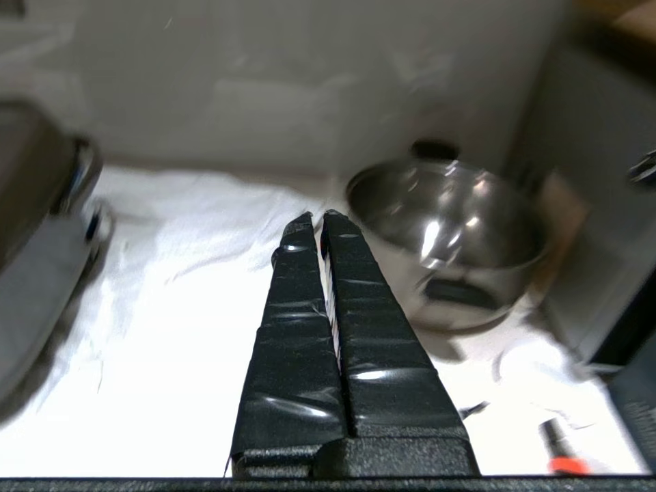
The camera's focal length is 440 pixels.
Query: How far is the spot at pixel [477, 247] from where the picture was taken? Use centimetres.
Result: 61.3 cm.
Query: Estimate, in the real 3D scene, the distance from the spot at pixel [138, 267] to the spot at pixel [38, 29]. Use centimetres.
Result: 41.0 cm.
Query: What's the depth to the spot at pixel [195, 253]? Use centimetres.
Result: 57.0 cm.
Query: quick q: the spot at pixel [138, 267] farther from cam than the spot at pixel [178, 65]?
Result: No.
